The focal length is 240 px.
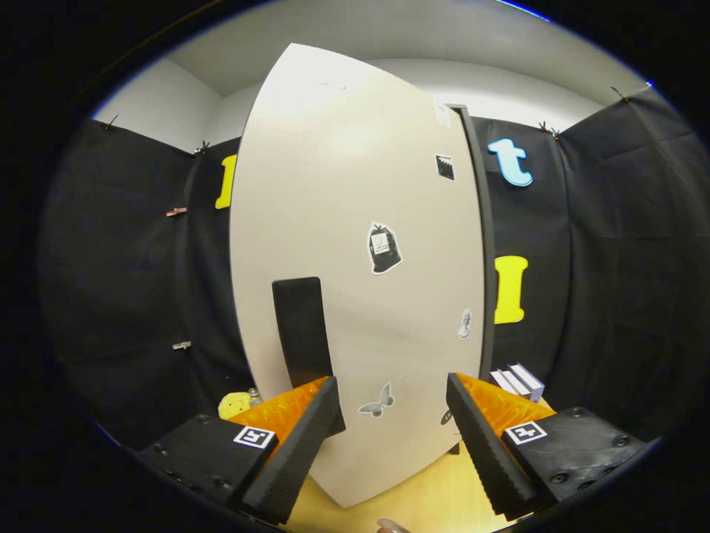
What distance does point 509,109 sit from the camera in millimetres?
751

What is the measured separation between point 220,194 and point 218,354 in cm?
80.2

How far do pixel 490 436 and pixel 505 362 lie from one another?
993 mm

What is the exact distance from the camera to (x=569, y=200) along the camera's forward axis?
687 millimetres

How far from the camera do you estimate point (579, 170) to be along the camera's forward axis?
607mm

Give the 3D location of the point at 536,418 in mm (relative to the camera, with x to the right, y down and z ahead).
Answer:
(76, 77, 62)

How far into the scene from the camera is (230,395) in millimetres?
619

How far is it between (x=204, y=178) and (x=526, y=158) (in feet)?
4.823

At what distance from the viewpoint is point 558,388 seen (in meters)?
0.656

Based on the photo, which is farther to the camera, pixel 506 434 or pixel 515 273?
pixel 515 273

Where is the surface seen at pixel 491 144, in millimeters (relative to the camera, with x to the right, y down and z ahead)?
(544, -602, 778)

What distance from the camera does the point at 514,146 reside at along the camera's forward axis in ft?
2.454

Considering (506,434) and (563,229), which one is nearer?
(506,434)

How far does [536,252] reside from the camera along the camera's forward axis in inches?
29.44

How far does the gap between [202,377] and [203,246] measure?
664mm

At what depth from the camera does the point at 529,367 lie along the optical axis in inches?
29.61

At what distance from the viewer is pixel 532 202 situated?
74.3cm

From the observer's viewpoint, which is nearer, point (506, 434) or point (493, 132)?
point (506, 434)

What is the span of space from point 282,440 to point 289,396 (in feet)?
0.141

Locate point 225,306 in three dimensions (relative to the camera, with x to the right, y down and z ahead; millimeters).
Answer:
(-541, 177, 893)
